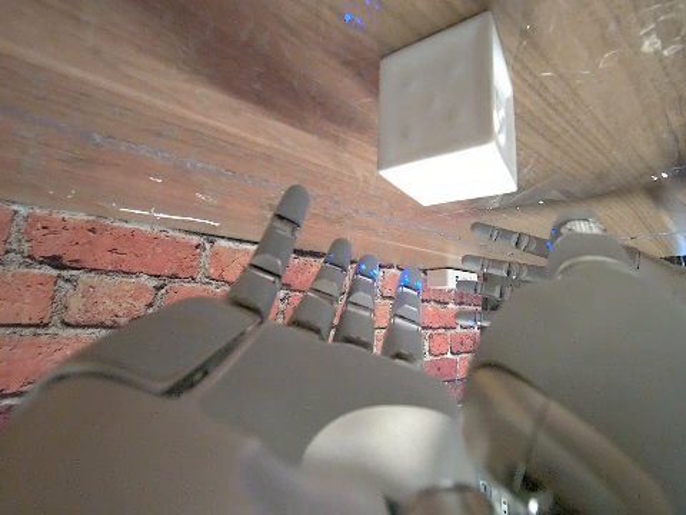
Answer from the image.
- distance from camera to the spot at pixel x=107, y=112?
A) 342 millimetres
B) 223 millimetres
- B
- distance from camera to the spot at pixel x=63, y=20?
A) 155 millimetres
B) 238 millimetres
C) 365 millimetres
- A
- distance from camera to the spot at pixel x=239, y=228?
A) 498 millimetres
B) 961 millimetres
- A
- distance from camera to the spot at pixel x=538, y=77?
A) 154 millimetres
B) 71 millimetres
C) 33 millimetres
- A
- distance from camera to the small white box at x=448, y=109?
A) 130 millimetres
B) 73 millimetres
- A
